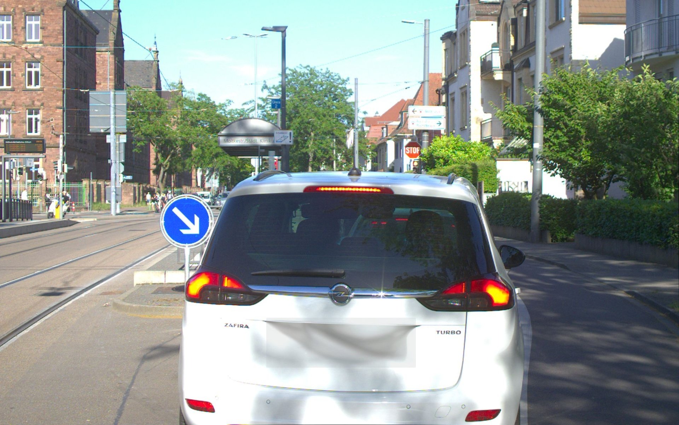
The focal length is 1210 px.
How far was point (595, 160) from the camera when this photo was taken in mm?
33989

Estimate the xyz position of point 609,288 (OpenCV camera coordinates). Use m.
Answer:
(4.55, 1.32, 20.21)

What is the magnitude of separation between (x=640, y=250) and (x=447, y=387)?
21667 millimetres

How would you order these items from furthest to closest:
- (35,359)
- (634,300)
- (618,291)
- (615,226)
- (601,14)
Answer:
(601,14), (615,226), (618,291), (634,300), (35,359)

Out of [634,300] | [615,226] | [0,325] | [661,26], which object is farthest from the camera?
[661,26]

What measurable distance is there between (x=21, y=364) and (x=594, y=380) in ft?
16.4

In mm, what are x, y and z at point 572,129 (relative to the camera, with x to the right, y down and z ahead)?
(7114, -2354, 36687)

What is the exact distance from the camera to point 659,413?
29.0 feet

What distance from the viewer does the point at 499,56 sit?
65078mm

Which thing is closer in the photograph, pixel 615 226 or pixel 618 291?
pixel 618 291

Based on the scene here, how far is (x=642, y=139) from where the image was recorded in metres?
29.6

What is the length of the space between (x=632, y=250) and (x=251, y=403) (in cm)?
2241

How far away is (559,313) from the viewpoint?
1580 centimetres

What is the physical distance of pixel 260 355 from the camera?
589 centimetres

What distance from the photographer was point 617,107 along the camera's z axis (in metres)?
30.3

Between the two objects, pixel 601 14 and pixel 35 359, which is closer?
pixel 35 359

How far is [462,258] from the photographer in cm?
589

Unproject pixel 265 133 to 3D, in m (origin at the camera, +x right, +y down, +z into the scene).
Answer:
(-1.87, -1.93, 31.40)

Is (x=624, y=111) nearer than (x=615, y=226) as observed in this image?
No

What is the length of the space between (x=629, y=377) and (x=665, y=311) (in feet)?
19.9

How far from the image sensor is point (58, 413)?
8.39 metres

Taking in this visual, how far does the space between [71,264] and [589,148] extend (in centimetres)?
1600

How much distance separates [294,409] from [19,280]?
1545 cm
